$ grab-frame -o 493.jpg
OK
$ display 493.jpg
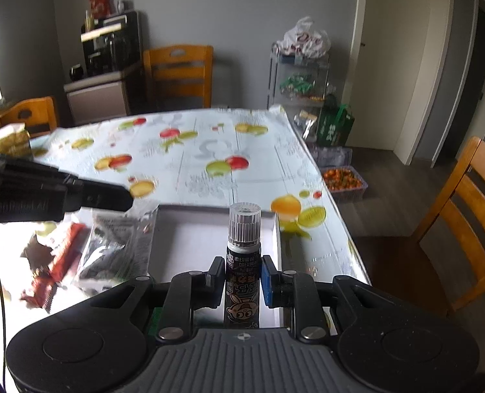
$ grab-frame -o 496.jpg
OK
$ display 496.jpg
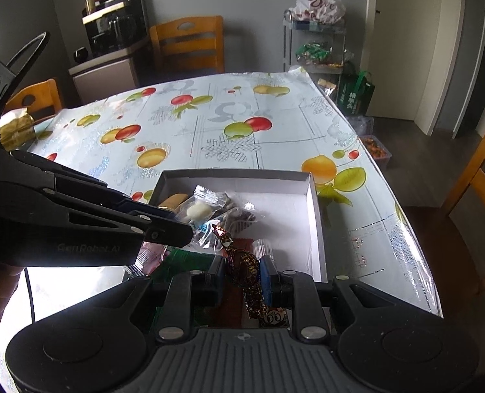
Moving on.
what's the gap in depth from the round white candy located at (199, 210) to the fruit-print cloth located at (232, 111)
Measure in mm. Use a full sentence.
Behind the round white candy located at (199, 210), at a greater camera distance, sits the fruit-print cloth located at (232, 111), by 286 millimeters.

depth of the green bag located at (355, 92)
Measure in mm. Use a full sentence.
The green bag located at (355, 92) is at a depth of 1291 millimeters.

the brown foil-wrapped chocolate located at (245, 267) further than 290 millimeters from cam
No

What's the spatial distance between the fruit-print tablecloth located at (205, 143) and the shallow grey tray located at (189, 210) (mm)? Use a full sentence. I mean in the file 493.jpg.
The estimated distance from the shallow grey tray located at (189, 210) to the fruit-print tablecloth located at (205, 143) is 259 millimeters.

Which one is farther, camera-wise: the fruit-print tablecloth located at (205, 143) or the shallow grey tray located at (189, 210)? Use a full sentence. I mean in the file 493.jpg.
Given the fruit-print tablecloth located at (205, 143) and the shallow grey tray located at (189, 210), the farther one from the lens is the fruit-print tablecloth.

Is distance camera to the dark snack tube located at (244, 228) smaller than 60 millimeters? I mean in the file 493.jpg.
No

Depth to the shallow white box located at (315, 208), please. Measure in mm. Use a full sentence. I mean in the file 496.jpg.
The depth of the shallow white box located at (315, 208) is 262 millimeters.

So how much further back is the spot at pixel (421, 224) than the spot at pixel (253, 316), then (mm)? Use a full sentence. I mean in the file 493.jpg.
From the viewpoint, the spot at pixel (421, 224) is farther than the spot at pixel (253, 316) by approximately 616 millimeters.

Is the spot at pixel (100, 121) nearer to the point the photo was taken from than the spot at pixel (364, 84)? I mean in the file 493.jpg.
Yes

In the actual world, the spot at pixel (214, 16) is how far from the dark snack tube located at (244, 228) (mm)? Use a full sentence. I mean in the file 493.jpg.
As the crow flies, the spot at pixel (214, 16) to the dark snack tube located at (244, 228) is 1504 millimeters.

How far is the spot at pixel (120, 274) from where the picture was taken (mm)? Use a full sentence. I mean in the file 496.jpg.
The distance between the lens and the spot at pixel (120, 274) is 253 millimeters.

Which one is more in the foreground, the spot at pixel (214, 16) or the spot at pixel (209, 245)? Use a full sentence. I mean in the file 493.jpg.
Between the spot at pixel (209, 245) and the spot at pixel (214, 16), the nearer to the camera turns out to be the spot at pixel (209, 245).

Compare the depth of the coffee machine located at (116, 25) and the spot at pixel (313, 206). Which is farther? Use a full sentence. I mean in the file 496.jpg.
Comparing the spot at pixel (313, 206) and the coffee machine located at (116, 25), the more distant object is the coffee machine located at (116, 25).

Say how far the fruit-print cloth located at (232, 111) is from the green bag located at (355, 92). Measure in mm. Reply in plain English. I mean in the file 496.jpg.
Straight-line distance, the fruit-print cloth located at (232, 111) to the green bag located at (355, 92): 1187 millimeters.

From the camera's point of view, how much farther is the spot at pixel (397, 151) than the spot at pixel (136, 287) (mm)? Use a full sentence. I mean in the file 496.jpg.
From the viewpoint, the spot at pixel (397, 151) is farther than the spot at pixel (136, 287) by approximately 1448 millimeters.

